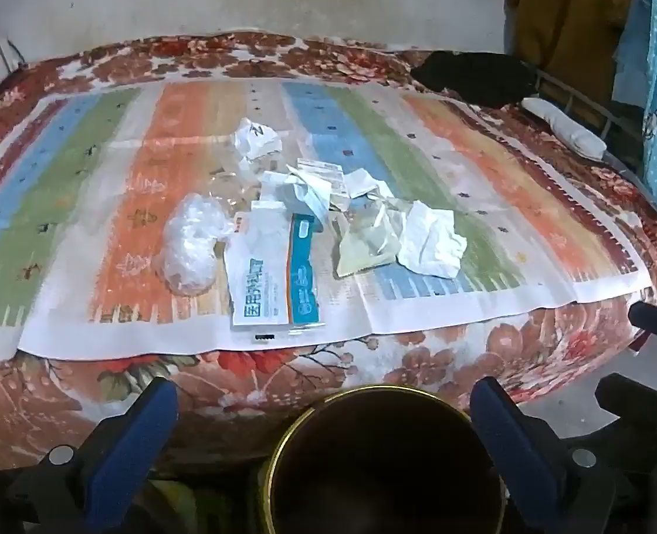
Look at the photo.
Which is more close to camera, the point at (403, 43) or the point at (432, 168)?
the point at (432, 168)
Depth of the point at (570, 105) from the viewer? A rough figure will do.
107 cm
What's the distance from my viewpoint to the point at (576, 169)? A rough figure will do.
84 cm
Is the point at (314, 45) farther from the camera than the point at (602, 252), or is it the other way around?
the point at (314, 45)
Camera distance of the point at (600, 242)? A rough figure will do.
58 cm
